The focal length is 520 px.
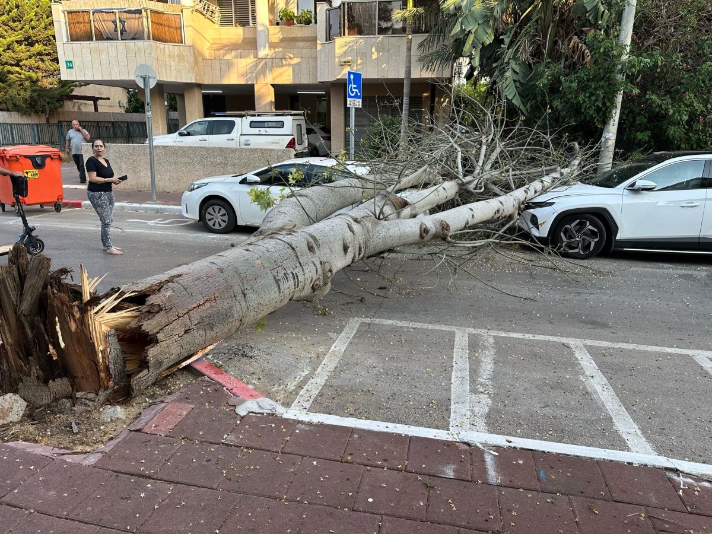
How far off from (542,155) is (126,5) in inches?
706

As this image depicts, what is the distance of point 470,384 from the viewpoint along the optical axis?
4.38 metres

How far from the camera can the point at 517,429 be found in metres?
3.71

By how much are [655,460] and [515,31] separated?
12.5 metres

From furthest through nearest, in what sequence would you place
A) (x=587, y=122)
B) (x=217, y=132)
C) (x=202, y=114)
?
(x=202, y=114) > (x=217, y=132) > (x=587, y=122)

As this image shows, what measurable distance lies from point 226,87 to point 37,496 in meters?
23.7

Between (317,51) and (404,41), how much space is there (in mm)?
3873

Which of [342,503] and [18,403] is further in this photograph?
[18,403]

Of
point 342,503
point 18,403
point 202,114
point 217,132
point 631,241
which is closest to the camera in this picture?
point 342,503

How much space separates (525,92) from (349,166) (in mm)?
6107

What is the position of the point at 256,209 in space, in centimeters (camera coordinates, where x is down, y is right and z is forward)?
(-110, -191, 1008)

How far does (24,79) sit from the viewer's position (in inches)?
1067

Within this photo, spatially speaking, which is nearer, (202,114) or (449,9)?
(449,9)

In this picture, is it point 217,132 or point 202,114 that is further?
point 202,114

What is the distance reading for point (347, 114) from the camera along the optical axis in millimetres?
21922

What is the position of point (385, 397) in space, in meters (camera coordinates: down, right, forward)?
(1.03, 0.23, 4.11)

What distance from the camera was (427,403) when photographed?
159 inches

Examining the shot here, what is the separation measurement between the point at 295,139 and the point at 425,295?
10.5 metres

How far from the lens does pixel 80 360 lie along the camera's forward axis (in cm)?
334

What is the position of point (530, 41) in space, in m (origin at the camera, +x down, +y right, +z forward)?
(-5.47, 4.22, 12.70)

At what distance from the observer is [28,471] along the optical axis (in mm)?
3057

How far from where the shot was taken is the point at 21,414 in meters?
3.51

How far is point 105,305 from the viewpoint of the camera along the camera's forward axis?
3223 millimetres
